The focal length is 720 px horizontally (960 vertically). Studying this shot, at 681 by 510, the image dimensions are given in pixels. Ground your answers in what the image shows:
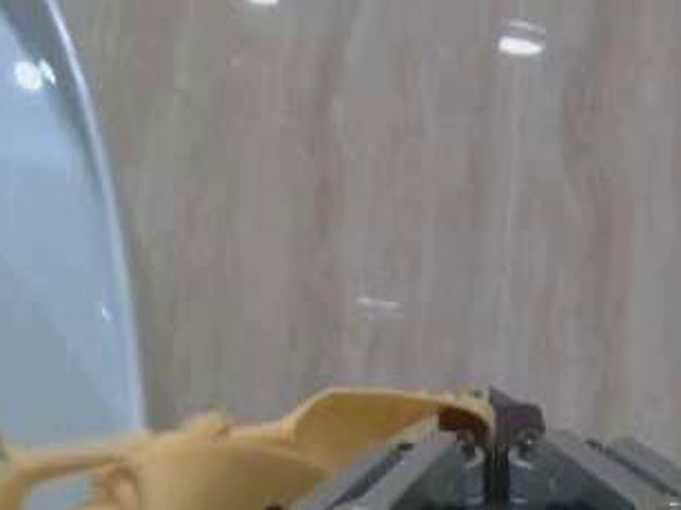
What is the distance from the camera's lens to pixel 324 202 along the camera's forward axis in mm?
540

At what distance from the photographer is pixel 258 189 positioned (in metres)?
0.541

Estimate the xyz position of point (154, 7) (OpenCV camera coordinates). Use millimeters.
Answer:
(-136, -140, 561)

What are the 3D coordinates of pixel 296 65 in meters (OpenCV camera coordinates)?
(-0.032, -0.109, 0.553)

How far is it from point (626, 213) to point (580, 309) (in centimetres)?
6.9

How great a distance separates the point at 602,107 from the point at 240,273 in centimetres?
29.3

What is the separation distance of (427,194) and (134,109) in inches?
8.58

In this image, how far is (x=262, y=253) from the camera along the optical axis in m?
0.536

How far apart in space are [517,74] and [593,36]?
2.70 inches

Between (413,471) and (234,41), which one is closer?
(413,471)

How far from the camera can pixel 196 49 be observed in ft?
1.820

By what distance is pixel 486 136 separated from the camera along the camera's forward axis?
21.46 inches

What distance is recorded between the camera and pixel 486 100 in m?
0.548

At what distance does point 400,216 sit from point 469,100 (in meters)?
0.088

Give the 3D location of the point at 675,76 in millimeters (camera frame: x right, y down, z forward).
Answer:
(270, -109, 544)

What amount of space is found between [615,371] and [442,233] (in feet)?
0.504

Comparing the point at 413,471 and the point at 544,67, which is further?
the point at 544,67

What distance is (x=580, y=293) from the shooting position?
1.744 feet

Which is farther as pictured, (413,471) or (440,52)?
(440,52)

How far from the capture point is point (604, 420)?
0.521 metres

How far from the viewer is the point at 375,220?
0.539m
